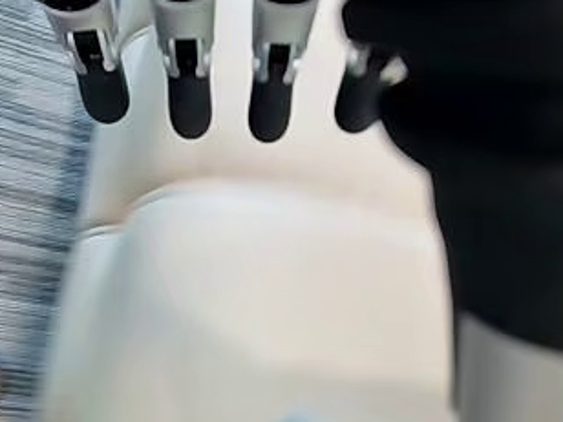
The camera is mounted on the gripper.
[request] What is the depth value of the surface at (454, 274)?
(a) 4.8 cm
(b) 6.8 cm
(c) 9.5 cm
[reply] (b)
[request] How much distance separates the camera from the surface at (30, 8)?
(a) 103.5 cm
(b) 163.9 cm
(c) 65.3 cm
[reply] (c)
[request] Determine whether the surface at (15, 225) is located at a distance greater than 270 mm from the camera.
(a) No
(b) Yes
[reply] (b)
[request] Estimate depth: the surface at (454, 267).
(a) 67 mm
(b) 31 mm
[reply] (a)
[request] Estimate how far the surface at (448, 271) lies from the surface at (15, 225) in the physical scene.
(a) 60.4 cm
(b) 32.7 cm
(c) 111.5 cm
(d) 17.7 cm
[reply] (a)
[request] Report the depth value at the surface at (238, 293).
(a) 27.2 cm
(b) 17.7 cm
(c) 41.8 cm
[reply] (a)
